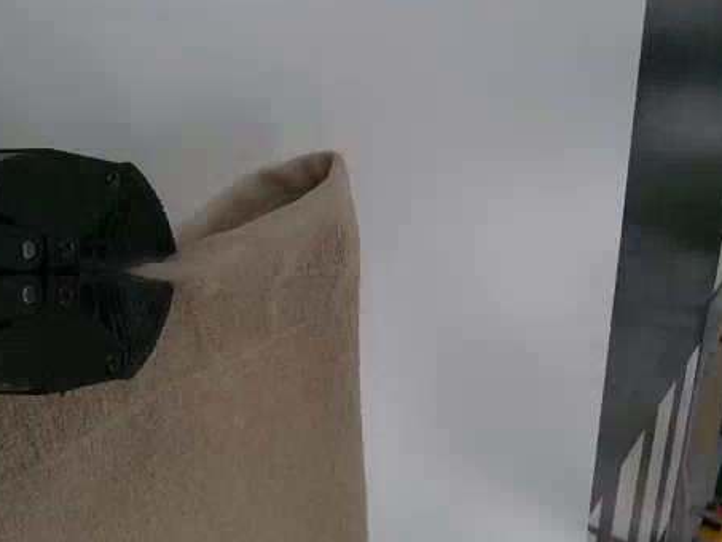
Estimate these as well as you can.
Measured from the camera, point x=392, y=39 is 28.3 centimeters away.
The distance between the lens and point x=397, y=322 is 33.7 centimeters.
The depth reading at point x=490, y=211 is 39.2 centimeters.
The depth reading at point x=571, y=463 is 62.9 centimeters.
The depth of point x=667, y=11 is 323.8 centimeters.
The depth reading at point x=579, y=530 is 70.0 centimeters.
